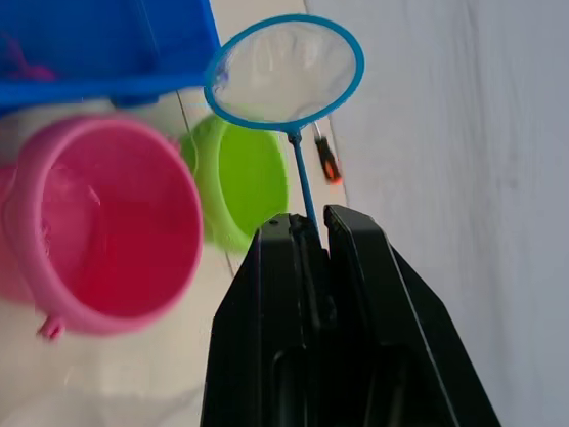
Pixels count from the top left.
Query: Ranking the surface at <295, 42> and the surface at <393, 5> by distance from the camera, which comes out farther? Answer in a sentence.
Result: The surface at <393, 5>, it's more distant.
Query: Which is at a greater distance from the camera, the surface at <398, 162> or the surface at <99, 254>? Answer in a sentence.
Result: I think the surface at <398, 162>.
Query: Kindly provide the distance between the surface at <43, 137> and the surface at <82, 271>. In cm, please. Answer in a sentence.
Result: I'd say 9.6 cm.
Query: What distance is the surface at <43, 137> from the camera at, in cm? Tell me briefly.
Result: Close to 17.3 cm.
Query: Of the surface at <318, 108> and the surface at <82, 271>, is the latter farther from the camera?
Result: yes
Query: Please determine how far apart the surface at <318, 108> and the surface at <99, 254> are. In cm, please. Tell me briefly.
Result: Approximately 16.5 cm.
